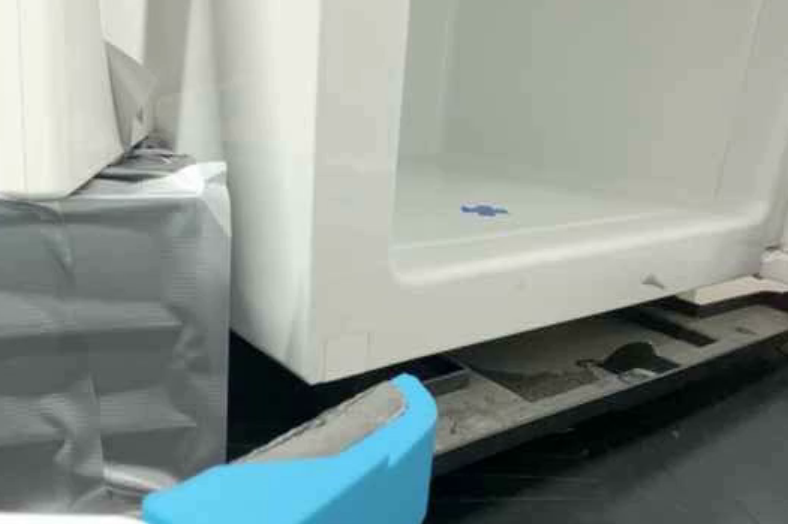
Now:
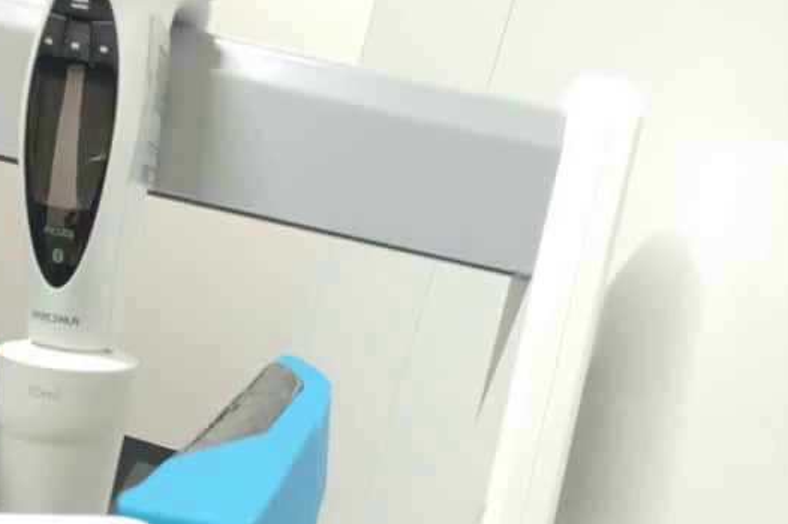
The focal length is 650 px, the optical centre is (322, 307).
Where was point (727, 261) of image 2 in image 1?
out of view
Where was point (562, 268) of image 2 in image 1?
out of view
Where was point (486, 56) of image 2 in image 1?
out of view
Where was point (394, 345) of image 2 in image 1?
out of view
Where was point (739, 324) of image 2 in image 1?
out of view
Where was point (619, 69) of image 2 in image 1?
out of view
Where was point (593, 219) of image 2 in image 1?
out of view
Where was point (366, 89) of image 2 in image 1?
out of view
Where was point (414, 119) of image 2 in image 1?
out of view
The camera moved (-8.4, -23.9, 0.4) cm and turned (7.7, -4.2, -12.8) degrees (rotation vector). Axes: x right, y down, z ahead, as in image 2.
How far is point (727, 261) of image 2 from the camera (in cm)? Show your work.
Match in image 1: out of view, so can't triangulate
Estimated depth ~ 20.4 cm
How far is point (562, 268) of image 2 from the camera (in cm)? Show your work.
Match in image 1: out of view, so can't triangulate
Estimated depth ~ 18.9 cm
